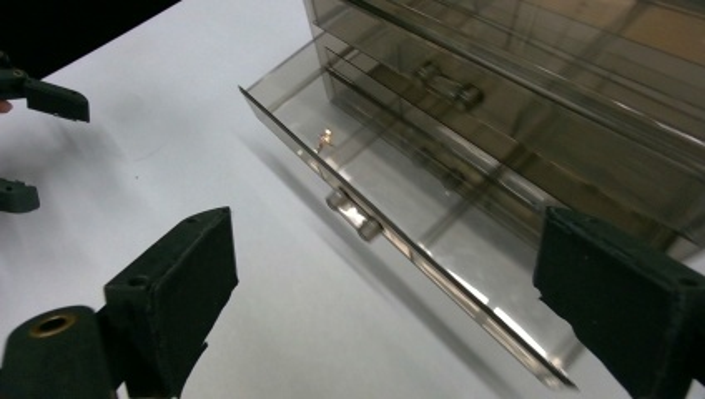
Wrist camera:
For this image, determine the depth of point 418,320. Approximately 203 millimeters.
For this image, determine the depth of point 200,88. Approximately 335 millimeters.
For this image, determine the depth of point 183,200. Approximately 271 millimeters.
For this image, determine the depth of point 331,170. Approximately 187 millimeters.
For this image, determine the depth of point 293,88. Approximately 251 millimeters.
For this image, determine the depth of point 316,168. Approximately 211 millimeters.
